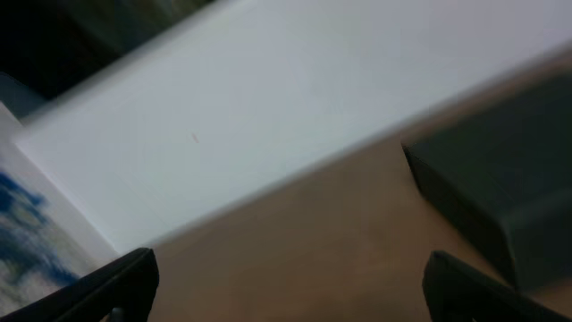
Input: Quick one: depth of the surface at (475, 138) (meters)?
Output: 0.301 meters
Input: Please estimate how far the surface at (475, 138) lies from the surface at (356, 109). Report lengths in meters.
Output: 0.317 meters
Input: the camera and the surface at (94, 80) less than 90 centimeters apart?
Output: Yes
